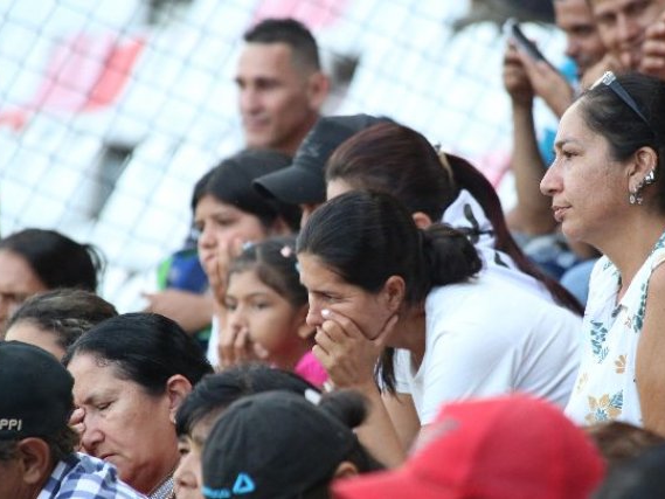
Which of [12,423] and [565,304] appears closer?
[12,423]

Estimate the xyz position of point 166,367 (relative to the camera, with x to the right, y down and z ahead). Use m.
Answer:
(-0.38, 0.27, 7.51)

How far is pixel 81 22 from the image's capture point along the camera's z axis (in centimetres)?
1535

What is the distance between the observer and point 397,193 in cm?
861

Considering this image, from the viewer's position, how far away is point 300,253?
7669mm

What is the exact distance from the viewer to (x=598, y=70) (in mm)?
10180

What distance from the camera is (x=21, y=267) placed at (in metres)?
10.4

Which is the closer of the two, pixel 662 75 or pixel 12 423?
pixel 12 423

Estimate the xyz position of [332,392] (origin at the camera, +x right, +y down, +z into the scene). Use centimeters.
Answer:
(0, 25, 570)

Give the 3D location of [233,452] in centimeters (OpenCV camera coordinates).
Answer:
(-15, 30, 495)

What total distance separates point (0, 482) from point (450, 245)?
5.52 feet

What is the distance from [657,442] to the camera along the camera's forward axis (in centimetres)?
481

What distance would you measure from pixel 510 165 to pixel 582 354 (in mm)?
6250

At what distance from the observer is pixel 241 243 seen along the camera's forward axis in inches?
408

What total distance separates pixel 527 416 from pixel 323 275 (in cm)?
347

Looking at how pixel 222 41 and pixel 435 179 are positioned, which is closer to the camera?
pixel 435 179

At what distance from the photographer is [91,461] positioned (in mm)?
6752

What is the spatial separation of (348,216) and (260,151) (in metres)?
3.34

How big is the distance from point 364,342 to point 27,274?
2984 mm

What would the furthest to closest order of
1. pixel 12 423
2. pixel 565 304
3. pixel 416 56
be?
1. pixel 416 56
2. pixel 565 304
3. pixel 12 423

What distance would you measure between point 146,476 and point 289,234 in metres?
2.85

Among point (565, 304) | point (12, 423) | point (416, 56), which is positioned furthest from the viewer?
point (416, 56)

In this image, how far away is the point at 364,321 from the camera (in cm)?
762
